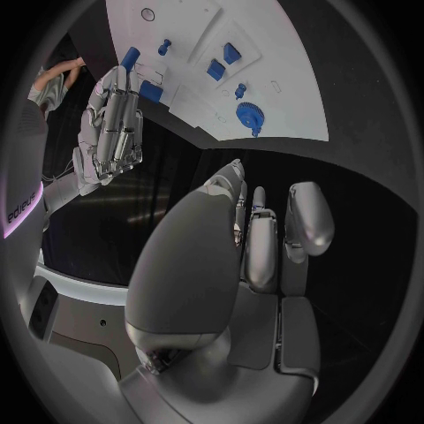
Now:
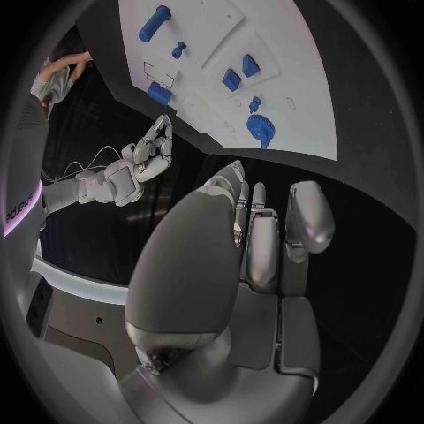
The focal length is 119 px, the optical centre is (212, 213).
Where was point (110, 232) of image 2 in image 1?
[111, 234]
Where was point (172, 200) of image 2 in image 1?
[171, 199]
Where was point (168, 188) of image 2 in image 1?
[166, 187]
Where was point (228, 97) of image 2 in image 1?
[215, 88]
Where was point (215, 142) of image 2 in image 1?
[208, 136]
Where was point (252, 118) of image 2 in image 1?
[241, 106]
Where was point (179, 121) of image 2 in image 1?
[172, 117]
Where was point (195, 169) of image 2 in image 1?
[192, 166]
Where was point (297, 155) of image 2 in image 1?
[289, 140]
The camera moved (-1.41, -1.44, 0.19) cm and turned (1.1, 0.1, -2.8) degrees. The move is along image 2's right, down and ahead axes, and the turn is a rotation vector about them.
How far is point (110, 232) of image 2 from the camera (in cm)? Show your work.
In image 1: (111, 234)
Lens distortion: too large to triangulate
Depth ≈ 86.7 cm
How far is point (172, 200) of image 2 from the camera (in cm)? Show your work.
In image 1: (171, 199)
Lens distortion: small
With the camera's turn undone = (171, 199) rotated by (-1.1, -0.1, 2.8) degrees = (172, 199)
Parallax in y = 199 − 200 = -1 px, too small to triangulate
Depth ≈ 114.5 cm
